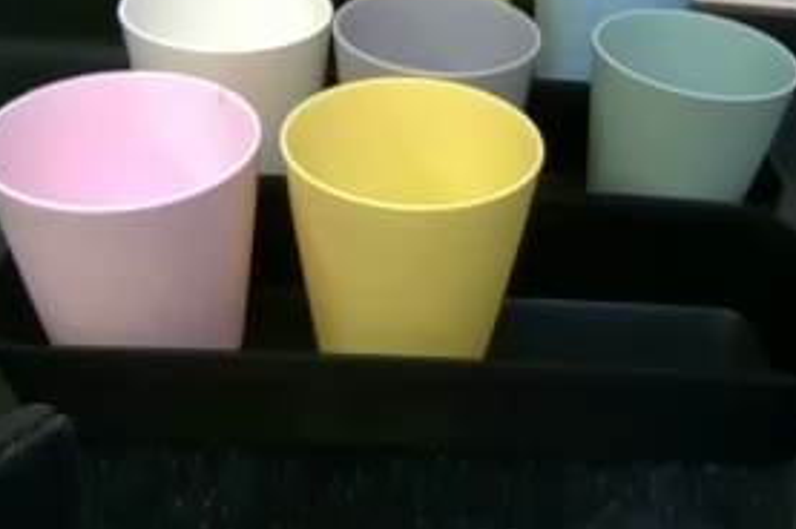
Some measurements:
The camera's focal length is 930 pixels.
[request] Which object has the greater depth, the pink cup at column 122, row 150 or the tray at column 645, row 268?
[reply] tray
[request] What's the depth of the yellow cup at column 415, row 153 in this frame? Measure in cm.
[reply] 30.1
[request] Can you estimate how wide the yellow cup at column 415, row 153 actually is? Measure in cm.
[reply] 6.3
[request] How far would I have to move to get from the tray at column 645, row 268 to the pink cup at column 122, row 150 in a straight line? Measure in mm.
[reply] 182
